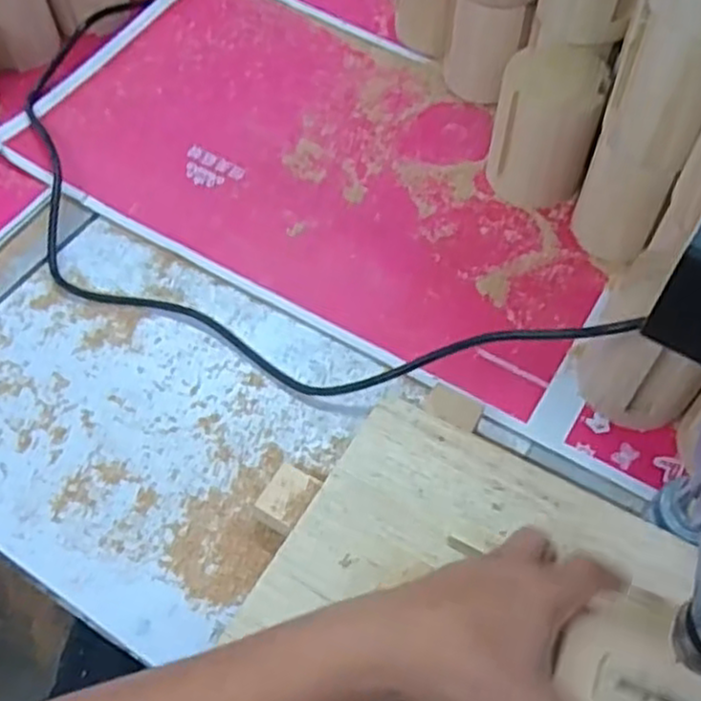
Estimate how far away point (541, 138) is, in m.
0.56
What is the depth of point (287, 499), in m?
0.47
